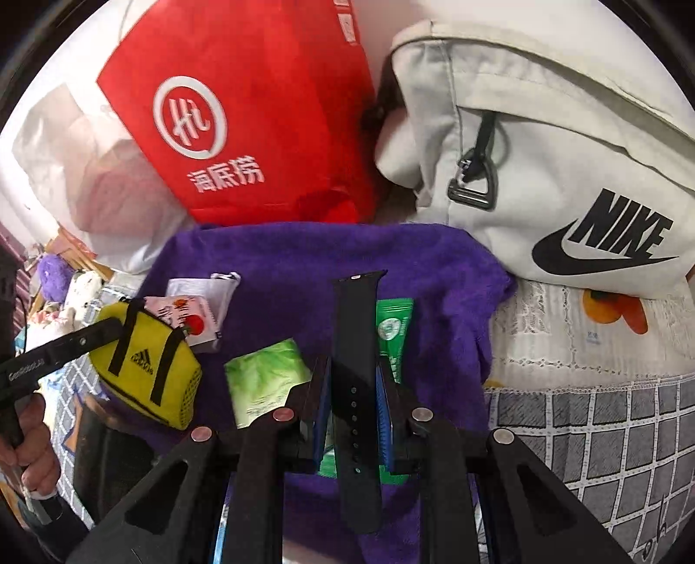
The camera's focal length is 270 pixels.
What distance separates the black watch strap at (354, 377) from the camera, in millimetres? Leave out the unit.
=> 111
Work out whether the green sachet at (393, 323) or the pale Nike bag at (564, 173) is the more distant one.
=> green sachet
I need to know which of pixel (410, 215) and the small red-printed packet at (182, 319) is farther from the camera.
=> pixel (410, 215)
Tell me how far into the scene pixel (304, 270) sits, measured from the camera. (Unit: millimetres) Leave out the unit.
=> 227
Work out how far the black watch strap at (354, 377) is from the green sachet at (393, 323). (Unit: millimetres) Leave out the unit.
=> 75
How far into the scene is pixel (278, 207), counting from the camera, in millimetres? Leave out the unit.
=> 220
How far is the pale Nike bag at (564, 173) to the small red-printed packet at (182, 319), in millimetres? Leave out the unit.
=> 294
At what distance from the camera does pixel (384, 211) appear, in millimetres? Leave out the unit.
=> 252
